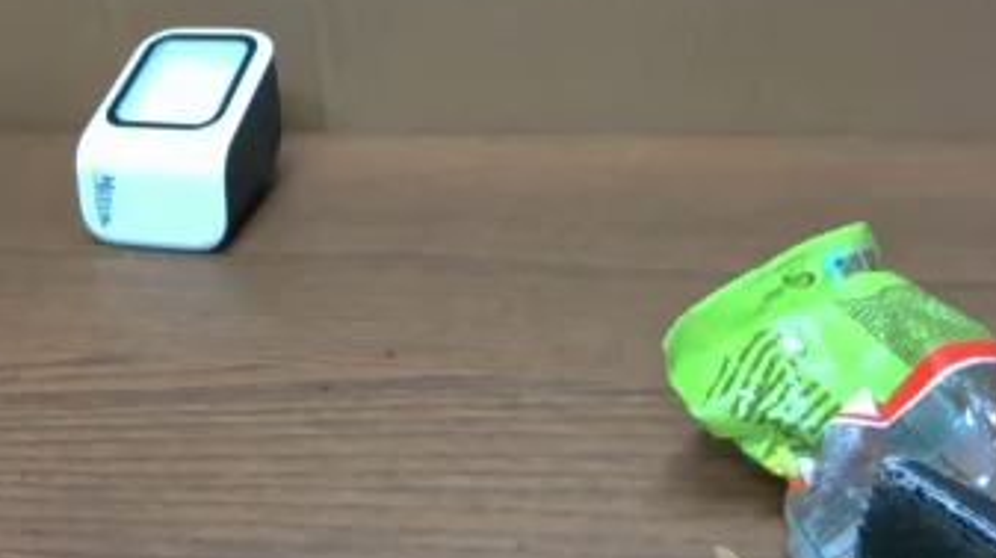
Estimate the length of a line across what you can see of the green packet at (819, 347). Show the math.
Physical span ≈ 5.8 cm
Edges: (759, 268), (861, 402)
Span in pixels = √((861 - 759)² + (402 - 268)²) = 168 px
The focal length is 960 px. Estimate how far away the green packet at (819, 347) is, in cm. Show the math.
Depth = focal length · physical span / span in pixels = 960 · 5.8 / 168 = 33.1 cm
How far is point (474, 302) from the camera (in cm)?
45.8
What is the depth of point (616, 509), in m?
0.336
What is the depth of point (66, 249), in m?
0.537
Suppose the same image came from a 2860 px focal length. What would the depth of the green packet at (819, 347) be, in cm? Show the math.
Depth = focal length · physical span / span in pixels = 2860 · 5.8 / 168 = 98.7 cm
